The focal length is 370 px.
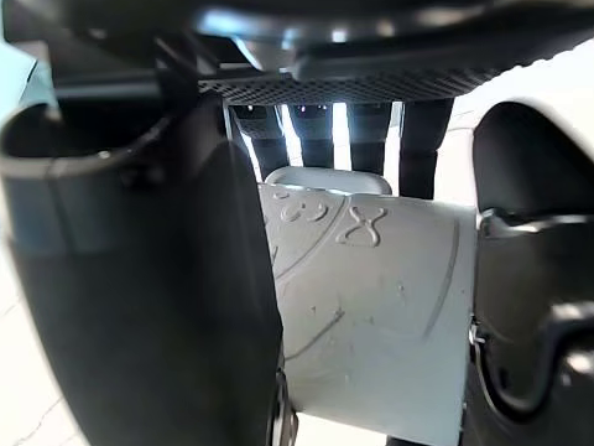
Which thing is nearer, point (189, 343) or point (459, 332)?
point (189, 343)

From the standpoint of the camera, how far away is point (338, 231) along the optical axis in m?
0.097

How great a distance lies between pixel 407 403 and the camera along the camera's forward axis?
83mm

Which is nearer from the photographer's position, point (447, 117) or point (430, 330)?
point (430, 330)

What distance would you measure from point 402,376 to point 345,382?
13 mm

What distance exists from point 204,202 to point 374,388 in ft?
0.196

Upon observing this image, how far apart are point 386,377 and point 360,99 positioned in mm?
63

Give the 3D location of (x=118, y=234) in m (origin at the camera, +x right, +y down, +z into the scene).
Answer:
(-0.020, 0.001, 0.044)

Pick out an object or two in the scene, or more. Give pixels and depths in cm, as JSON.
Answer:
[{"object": "cup", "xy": [360, 307], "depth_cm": 8.8}]

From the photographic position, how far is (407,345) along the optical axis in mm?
83

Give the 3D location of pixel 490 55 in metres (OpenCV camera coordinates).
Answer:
(0.029, -0.025, 0.052)

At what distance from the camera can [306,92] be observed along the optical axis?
77 millimetres

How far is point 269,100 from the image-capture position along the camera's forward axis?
3.28 inches

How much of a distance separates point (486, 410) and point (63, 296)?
62 mm

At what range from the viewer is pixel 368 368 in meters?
0.085

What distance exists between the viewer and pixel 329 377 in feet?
0.283

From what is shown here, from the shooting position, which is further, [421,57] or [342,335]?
[342,335]

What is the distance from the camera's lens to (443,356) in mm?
81
